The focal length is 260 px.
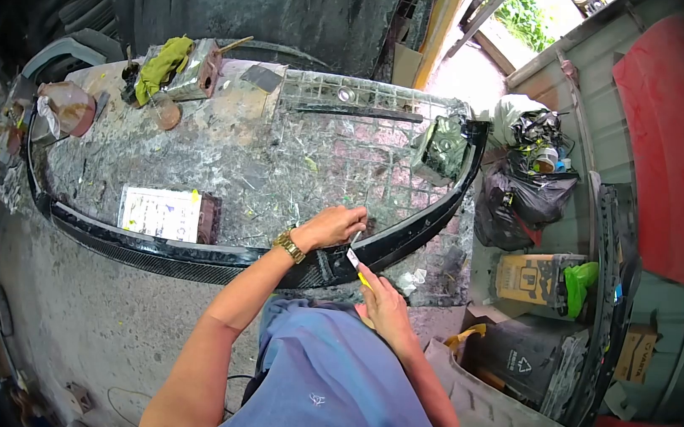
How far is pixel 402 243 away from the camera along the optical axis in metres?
0.541

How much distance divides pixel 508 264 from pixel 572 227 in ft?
1.808

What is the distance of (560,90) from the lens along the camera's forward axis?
1.262 metres

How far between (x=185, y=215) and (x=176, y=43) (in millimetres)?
477

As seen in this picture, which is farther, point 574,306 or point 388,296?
point 574,306

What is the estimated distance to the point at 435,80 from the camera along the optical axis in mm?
1780

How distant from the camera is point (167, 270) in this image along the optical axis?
1.570ft

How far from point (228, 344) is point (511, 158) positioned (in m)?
1.693

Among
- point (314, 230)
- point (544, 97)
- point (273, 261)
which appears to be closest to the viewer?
point (273, 261)

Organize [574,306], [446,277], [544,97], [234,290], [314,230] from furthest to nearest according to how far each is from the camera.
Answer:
[544,97] > [574,306] > [446,277] > [314,230] > [234,290]

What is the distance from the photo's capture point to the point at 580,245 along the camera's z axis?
1121 millimetres

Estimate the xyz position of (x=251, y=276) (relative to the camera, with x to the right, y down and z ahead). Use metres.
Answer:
(-0.142, 0.099, 0.379)

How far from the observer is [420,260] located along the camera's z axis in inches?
24.85

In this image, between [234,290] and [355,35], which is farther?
[355,35]

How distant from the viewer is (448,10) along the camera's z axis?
1013 millimetres

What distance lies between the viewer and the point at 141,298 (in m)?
1.156

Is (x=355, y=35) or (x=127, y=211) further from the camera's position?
(x=355, y=35)

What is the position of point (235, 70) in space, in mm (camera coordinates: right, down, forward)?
(-326, -429, 644)

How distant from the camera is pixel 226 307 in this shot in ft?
1.112

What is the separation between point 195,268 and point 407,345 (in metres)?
0.446

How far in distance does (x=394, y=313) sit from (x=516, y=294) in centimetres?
140.4

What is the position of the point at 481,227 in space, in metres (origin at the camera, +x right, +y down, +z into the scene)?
(0.917, 0.093, 1.519)

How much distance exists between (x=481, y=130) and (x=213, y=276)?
745mm
